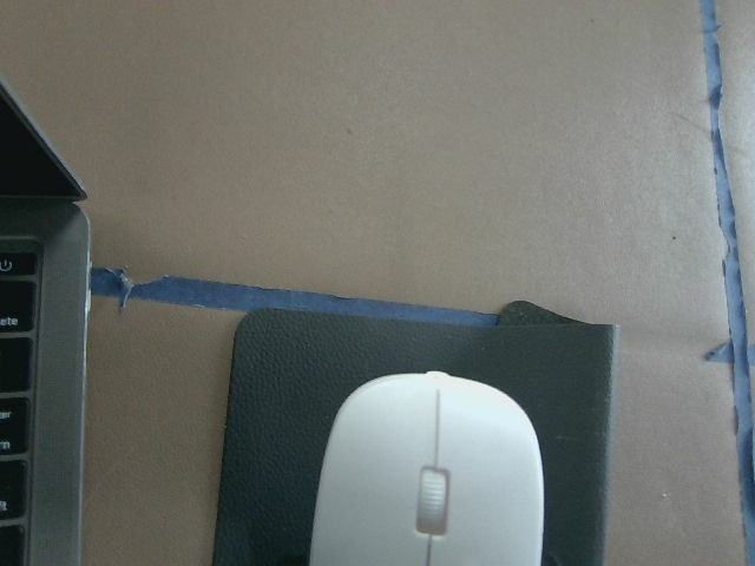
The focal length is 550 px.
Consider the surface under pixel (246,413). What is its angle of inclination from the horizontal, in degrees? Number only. 2
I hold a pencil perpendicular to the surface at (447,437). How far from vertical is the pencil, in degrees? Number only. 15
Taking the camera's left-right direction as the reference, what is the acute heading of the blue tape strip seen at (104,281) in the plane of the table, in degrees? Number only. 4
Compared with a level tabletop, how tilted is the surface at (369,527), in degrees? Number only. 30
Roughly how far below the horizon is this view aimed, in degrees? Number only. 70
